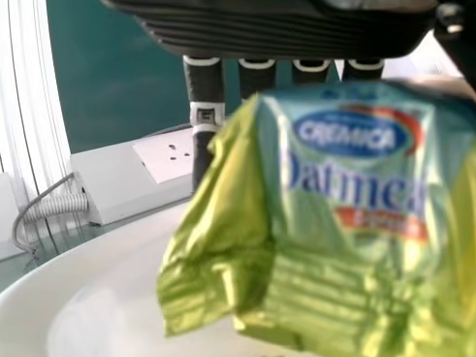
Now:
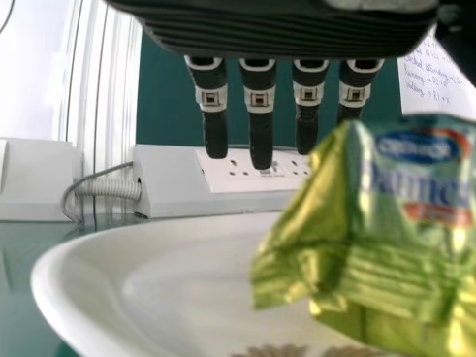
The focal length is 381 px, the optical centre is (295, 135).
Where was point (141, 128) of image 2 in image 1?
[72, 138]
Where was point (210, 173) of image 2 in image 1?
[151, 163]
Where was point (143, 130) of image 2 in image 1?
[75, 139]
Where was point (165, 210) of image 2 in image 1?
[116, 214]
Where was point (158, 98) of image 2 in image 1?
[82, 102]
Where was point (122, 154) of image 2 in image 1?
[61, 168]
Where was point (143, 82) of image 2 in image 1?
[64, 90]
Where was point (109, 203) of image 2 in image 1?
[61, 220]
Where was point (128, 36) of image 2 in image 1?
[37, 47]
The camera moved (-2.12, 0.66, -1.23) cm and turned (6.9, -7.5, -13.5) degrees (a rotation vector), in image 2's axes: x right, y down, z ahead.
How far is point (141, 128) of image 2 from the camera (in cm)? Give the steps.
Same point in image 1: (72, 138)
Lens distortion: too large to triangulate
Estimated depth: about 51.5 cm
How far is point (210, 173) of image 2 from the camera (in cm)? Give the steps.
Same point in image 1: (151, 163)
Lens distortion: too large to triangulate
Estimated depth: about 50.1 cm
